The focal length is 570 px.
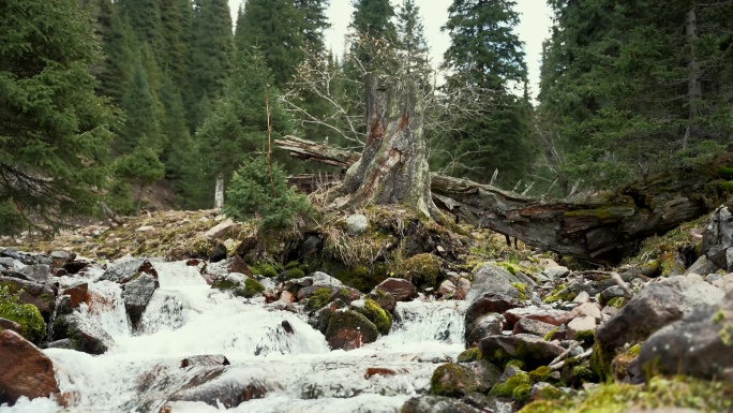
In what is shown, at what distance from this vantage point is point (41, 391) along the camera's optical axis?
207 inches

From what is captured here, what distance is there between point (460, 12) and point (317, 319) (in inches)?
834

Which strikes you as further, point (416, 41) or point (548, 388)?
point (416, 41)

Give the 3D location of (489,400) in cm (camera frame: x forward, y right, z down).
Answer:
(452, 98, 155)

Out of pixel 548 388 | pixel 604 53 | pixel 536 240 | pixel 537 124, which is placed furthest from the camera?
pixel 537 124

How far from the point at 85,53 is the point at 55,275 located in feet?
17.4

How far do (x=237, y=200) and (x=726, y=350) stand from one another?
9067 millimetres

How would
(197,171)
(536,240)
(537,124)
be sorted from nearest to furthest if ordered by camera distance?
(536,240)
(537,124)
(197,171)

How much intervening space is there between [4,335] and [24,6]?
8772 millimetres

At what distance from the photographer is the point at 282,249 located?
37.6ft

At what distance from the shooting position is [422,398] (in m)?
4.38

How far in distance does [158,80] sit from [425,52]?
109 feet

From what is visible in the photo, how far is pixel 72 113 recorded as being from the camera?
11.6 meters

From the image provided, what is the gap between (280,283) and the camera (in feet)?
33.3

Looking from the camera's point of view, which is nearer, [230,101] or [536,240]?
[536,240]

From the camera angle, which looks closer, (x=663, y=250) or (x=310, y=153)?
(x=663, y=250)

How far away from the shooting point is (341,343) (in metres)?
7.37

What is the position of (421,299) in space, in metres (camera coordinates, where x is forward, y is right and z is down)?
(9.22, 0.90, 1.52)

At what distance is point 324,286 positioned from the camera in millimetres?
9117

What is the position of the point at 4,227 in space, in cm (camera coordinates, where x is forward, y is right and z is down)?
(1293, -825, 49)

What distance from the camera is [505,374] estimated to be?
15.9 feet

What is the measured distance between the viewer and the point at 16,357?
17.1 ft

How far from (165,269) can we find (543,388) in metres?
8.15
